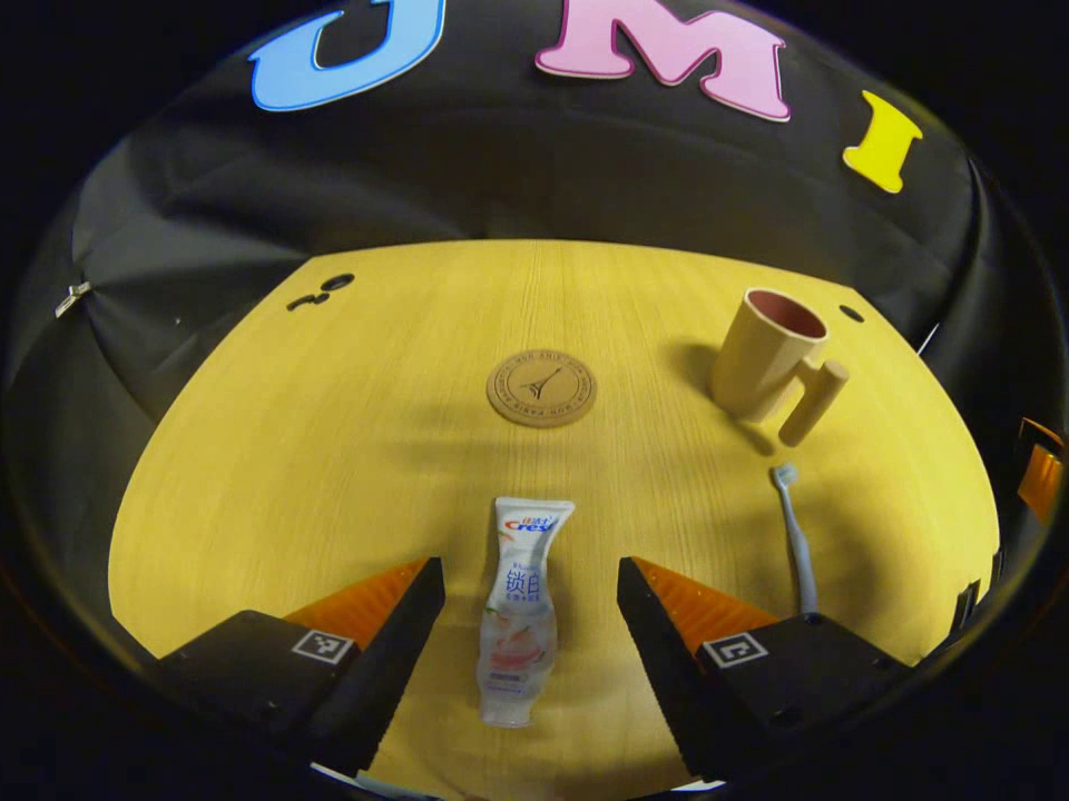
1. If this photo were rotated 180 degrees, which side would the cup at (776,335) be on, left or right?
Left.
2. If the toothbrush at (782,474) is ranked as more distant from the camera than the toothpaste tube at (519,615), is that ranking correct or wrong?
Correct.
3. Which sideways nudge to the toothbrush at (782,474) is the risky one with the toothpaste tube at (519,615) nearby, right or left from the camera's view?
Left.
